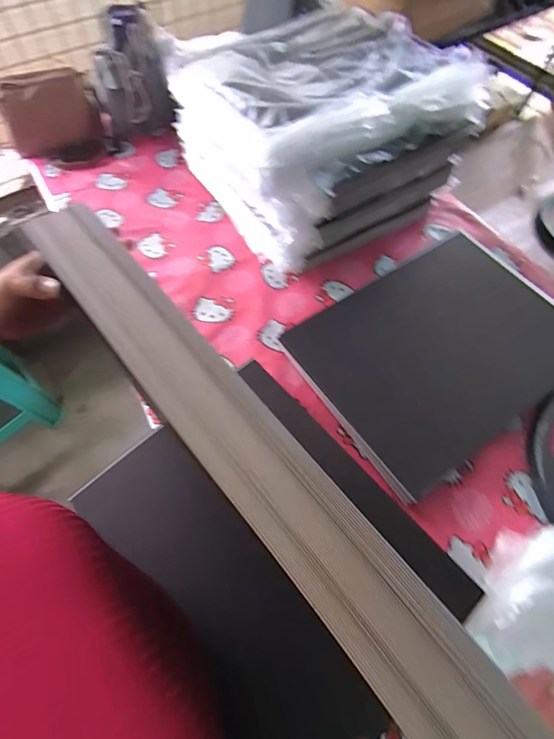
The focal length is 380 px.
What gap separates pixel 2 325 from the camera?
1.473m

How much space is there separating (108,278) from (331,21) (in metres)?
0.973

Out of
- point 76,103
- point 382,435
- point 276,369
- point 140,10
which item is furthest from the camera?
point 76,103

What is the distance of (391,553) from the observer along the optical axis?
8.57 inches

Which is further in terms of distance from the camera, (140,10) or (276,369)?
(140,10)

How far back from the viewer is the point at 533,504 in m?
0.640

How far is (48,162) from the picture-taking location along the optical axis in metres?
1.032

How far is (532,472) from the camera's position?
66.4 centimetres

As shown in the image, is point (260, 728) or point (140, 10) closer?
point (260, 728)

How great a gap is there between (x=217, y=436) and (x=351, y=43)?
0.989 metres

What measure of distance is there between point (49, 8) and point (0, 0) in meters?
0.104

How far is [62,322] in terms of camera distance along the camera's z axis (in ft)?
5.054

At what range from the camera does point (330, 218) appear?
76.7cm

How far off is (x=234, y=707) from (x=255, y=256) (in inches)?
31.57

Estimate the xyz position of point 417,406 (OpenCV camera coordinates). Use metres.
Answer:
(0.307, 0.080, 0.841)

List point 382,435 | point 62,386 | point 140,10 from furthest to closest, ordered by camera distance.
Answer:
point 62,386
point 140,10
point 382,435

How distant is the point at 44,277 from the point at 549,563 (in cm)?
75.1

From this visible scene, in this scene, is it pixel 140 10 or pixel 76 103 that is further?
pixel 76 103

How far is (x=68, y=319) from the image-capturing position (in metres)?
1.544

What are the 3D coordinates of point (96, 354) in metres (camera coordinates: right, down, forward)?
(-0.756, -0.062, 1.595)

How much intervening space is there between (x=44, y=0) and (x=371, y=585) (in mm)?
1374

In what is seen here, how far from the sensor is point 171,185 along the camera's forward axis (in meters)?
0.993

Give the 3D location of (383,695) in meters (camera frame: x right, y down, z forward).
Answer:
(0.052, 0.160, 0.189)
